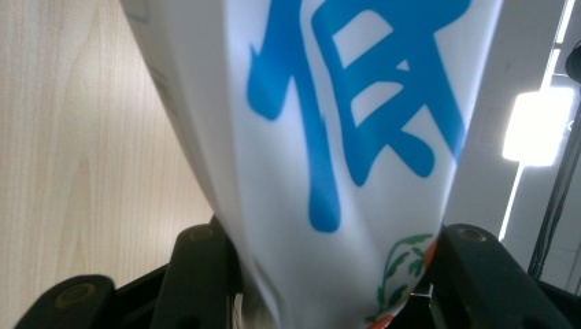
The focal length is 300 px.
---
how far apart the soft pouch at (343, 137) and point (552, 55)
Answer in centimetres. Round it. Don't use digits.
Two hundred nine centimetres

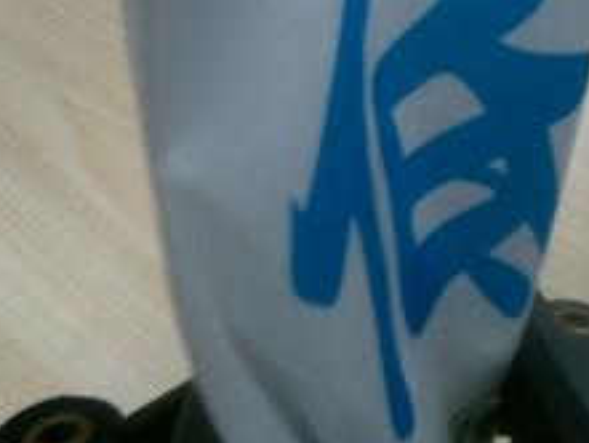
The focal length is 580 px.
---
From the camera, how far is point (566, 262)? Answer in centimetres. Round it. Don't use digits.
Twenty centimetres

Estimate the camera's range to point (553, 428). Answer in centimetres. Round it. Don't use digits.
Six centimetres

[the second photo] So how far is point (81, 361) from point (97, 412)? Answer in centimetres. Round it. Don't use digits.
Ten centimetres

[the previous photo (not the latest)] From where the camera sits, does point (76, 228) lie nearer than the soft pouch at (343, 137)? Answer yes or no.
No

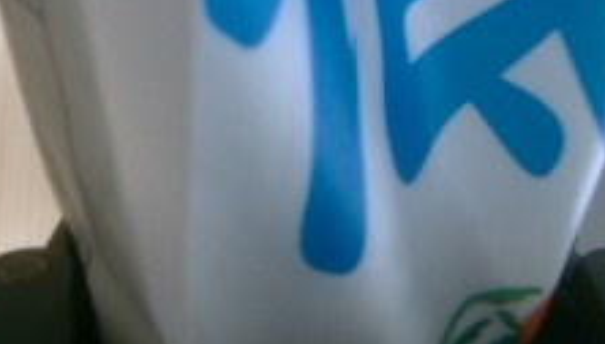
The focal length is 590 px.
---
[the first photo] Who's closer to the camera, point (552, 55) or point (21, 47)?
Point (21, 47)

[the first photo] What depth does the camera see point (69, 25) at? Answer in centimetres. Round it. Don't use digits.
Fifteen centimetres

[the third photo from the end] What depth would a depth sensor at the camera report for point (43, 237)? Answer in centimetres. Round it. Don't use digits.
Fifteen centimetres

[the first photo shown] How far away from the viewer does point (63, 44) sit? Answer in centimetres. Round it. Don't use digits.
Fifteen centimetres

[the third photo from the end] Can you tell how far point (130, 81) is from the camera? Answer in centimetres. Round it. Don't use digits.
Twenty-one centimetres

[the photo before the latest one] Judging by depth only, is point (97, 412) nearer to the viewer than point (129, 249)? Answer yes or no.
Yes

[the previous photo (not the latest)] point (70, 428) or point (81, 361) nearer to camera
Point (70, 428)

